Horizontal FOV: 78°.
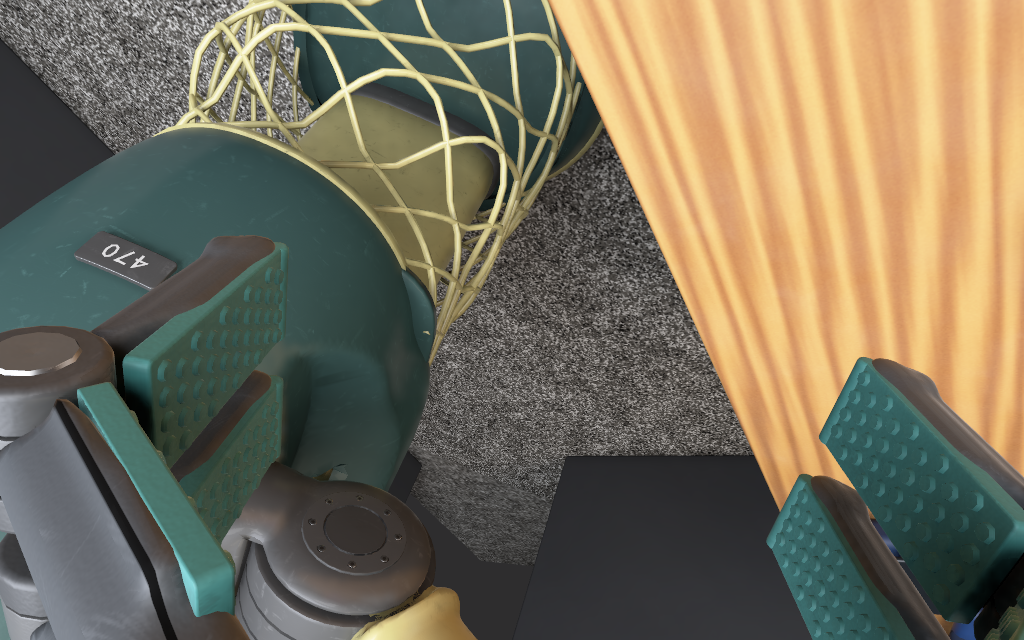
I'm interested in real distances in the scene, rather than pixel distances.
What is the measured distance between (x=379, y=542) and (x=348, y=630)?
6.1 cm

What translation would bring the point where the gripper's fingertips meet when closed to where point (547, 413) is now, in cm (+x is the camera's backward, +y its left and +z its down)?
(-190.7, -10.5, 28.1)

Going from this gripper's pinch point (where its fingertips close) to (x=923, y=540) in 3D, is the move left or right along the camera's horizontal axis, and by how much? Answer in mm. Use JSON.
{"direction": "right", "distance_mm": 57}

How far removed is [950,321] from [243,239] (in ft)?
1.491

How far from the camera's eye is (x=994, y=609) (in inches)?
3.60

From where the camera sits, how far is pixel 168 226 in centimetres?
47.4

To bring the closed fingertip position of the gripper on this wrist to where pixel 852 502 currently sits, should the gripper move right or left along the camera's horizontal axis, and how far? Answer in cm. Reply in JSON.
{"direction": "right", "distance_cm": 6.2}

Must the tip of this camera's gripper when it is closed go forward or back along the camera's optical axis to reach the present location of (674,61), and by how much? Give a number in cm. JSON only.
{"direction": "forward", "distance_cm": 21.6}

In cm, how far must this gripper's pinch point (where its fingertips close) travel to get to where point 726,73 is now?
28.3

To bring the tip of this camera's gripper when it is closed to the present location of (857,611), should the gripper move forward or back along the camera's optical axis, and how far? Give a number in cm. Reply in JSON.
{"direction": "back", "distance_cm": 2.1}

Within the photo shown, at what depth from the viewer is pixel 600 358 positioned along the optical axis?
5.753 feet

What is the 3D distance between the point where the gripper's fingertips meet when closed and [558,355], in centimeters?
167.4

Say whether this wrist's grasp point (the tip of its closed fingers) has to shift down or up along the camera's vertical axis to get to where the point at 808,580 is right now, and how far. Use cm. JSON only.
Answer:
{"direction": "down", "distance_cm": 3.4}

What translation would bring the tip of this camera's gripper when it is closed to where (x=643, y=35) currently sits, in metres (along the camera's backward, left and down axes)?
(-0.211, -0.063, -0.173)

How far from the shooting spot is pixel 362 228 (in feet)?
1.932

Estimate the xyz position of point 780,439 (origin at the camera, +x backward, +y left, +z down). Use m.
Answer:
(-0.566, -0.238, 0.106)

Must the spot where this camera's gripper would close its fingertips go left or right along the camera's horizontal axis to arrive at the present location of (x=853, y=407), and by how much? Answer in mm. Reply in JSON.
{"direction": "right", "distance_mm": 58}

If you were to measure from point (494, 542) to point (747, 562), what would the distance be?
1.584 m

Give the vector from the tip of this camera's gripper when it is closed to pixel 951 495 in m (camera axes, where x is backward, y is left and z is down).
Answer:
(0.038, -0.058, 0.008)

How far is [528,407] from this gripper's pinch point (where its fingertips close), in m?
1.934
